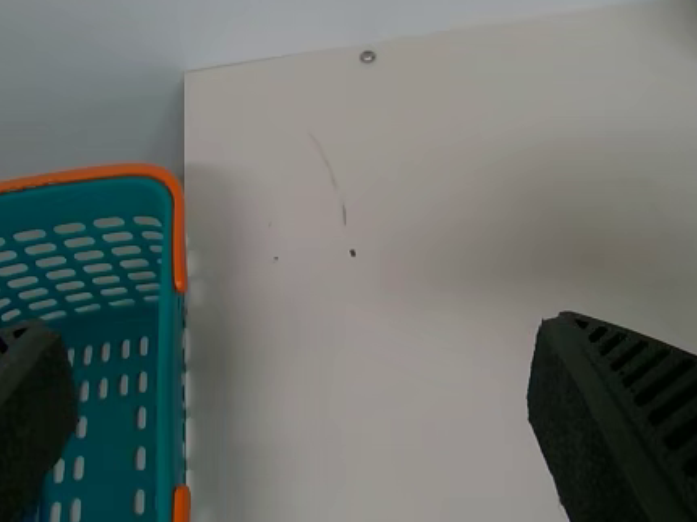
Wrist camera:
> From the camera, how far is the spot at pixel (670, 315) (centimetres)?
42.8 cm
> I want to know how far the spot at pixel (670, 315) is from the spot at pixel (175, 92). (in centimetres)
46.6 cm
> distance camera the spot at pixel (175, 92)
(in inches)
23.8 in
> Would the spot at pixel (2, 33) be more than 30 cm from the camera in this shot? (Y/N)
Y
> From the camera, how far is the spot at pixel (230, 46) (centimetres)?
56.7 cm
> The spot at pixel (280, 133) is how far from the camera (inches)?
21.3 in
